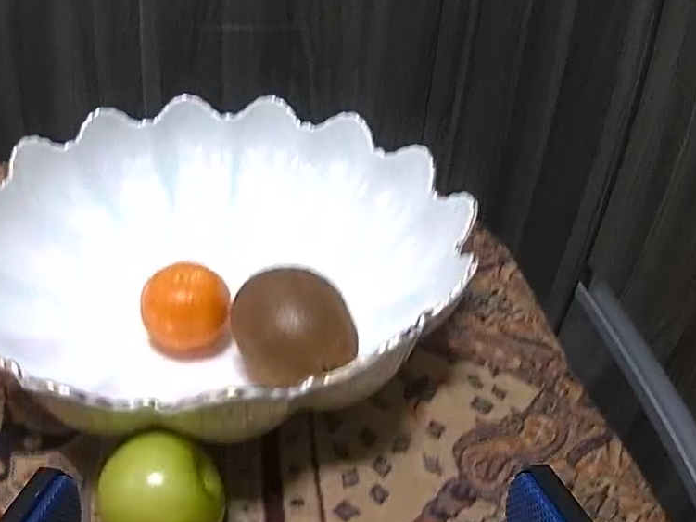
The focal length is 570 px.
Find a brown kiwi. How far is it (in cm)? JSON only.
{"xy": [291, 318], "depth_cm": 24.1}
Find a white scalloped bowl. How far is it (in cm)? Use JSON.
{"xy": [54, 251], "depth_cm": 32.8}
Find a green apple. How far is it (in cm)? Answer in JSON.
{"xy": [162, 498], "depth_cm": 18.5}
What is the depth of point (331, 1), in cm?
66.3
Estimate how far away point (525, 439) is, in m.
0.254
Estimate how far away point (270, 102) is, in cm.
39.1
